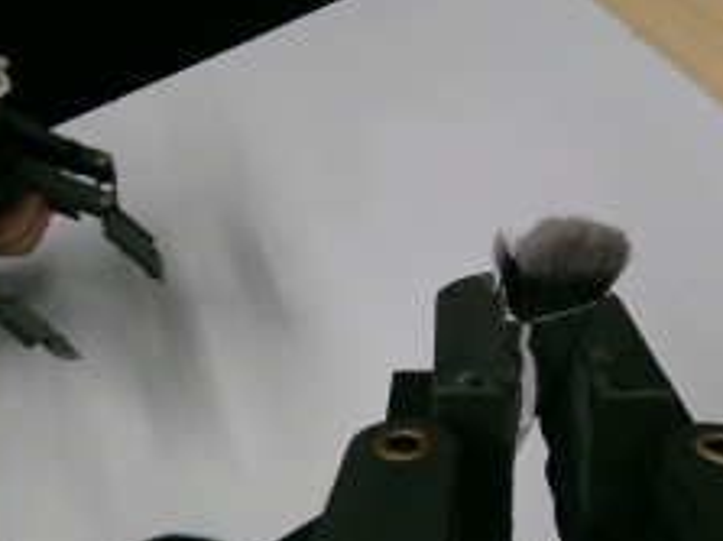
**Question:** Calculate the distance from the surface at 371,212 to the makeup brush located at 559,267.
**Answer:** Roughly 38.1 cm.

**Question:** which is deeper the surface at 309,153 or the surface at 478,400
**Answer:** The surface at 309,153.

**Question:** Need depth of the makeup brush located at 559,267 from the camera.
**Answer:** Roughly 8.8 cm.

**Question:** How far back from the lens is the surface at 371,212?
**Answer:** Roughly 46.7 cm.

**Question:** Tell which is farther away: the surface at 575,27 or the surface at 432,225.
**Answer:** The surface at 575,27.

